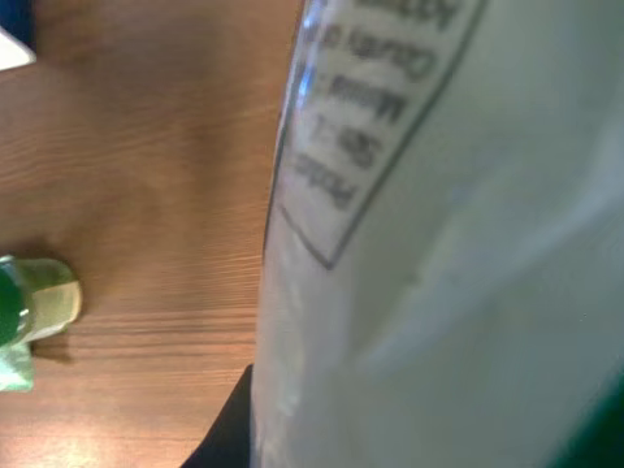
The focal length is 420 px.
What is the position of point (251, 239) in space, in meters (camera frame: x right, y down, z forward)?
(-0.048, 0.005, 0.330)

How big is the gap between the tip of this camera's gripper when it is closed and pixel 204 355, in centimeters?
26.3

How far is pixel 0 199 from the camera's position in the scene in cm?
38.9

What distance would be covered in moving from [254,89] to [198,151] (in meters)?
0.068

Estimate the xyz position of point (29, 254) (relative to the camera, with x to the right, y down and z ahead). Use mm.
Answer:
(-268, 19, 379)

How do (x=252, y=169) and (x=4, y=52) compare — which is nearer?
(x=252, y=169)

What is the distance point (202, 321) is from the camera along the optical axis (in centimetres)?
33.8

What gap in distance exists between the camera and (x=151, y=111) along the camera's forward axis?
35.2 cm

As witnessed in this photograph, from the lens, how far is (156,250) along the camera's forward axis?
349 millimetres

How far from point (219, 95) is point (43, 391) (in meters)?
0.314

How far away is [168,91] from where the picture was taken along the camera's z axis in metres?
0.349

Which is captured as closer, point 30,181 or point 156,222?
point 156,222

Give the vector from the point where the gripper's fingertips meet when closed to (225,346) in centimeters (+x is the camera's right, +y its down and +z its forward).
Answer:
(-6.2, 5.5, 23.8)

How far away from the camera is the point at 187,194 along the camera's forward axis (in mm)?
343

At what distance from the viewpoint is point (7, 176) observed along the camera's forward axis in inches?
15.24

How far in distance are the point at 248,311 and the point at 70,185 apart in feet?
0.672

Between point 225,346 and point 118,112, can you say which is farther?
point 118,112

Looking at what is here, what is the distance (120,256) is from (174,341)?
88 mm

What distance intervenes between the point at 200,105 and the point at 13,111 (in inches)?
8.02

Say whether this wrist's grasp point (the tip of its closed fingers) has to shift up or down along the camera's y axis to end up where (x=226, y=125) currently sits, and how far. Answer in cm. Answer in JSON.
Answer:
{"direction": "up", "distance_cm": 12.2}

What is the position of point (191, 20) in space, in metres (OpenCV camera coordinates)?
(-0.101, -0.180, 0.346)

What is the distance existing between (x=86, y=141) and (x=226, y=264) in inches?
6.98

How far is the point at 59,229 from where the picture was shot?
0.372 meters

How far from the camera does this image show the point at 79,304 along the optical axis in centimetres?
36.4
